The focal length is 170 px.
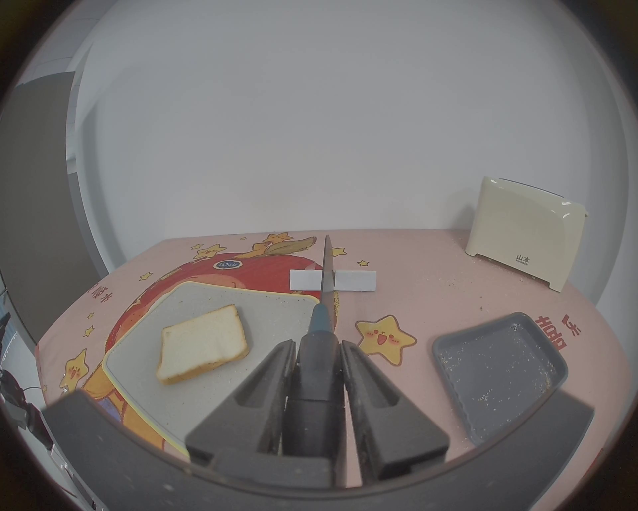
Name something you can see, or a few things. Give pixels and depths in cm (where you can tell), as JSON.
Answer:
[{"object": "white block", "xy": [302, 279], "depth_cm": 23.2}, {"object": "cream toaster", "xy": [525, 229]}, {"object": "knife", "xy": [326, 269]}, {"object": "grey square plate", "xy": [498, 373]}]

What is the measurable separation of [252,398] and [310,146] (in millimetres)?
441

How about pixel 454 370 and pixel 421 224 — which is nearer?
pixel 454 370

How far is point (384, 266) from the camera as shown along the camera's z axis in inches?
10.92

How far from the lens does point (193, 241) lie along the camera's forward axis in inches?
18.26

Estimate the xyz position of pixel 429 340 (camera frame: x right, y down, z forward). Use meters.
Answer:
(0.114, 0.087, 0.147)

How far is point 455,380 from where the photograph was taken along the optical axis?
10.0cm

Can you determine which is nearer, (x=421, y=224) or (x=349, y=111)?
(x=349, y=111)

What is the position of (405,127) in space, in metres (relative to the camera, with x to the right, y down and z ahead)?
(0.205, -0.298, 0.320)

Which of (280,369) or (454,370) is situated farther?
(454,370)

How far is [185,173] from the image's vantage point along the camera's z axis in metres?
0.411

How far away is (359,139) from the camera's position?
347 mm

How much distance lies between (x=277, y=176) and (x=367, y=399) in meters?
0.448

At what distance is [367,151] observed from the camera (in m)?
0.358

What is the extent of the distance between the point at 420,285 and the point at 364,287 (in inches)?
3.39

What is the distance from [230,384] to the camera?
0.389 ft

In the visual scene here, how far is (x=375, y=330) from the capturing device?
0.169 meters

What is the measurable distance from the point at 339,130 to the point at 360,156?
0.079 m
